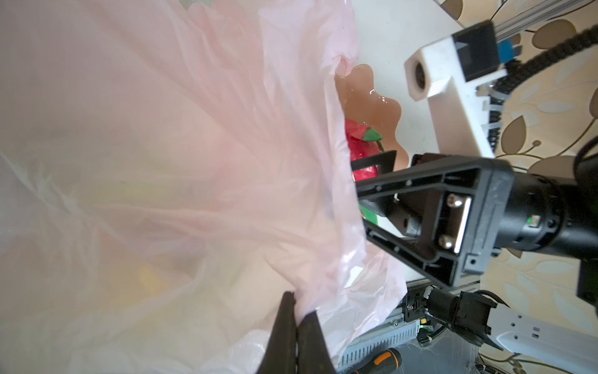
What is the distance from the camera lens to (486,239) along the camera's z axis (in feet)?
0.369

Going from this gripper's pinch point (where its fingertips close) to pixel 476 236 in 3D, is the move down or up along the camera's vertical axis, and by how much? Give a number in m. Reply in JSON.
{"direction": "up", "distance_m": 0.026}

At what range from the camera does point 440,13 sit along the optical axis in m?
0.587

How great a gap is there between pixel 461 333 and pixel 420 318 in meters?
0.094

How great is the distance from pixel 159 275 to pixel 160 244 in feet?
0.122

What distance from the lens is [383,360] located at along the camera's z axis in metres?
0.419

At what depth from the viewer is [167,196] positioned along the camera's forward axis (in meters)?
0.264

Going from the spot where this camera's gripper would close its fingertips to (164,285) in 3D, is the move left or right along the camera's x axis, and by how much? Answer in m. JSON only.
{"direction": "left", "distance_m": 0.168}

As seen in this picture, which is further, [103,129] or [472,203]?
[103,129]

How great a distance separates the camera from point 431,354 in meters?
0.540

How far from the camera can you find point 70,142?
0.226 m

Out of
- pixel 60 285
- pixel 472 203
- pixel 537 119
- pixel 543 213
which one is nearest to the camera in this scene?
pixel 472 203

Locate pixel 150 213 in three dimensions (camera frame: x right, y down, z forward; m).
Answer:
(-0.182, 0.031, 0.257)

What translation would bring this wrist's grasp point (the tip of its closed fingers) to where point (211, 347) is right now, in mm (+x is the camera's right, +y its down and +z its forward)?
(-117, 152, 188)

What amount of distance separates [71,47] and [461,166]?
1.229 ft

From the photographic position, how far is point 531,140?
0.623 m

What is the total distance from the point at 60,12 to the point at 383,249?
1.259 feet

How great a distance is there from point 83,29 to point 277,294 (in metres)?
0.397

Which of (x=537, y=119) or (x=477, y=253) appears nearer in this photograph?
(x=477, y=253)

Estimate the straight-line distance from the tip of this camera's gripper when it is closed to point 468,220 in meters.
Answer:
0.095

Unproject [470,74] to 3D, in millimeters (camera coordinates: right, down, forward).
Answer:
(109, -66, 131)

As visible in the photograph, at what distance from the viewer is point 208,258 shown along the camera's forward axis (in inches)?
11.32

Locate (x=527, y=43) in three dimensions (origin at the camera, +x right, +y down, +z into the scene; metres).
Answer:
(0.713, -0.418, 0.647)

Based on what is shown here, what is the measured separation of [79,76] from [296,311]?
1.063ft

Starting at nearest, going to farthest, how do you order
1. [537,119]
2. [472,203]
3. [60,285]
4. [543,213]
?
[472,203] < [543,213] < [60,285] < [537,119]

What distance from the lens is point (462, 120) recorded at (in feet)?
0.452

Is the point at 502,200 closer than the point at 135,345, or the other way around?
the point at 502,200
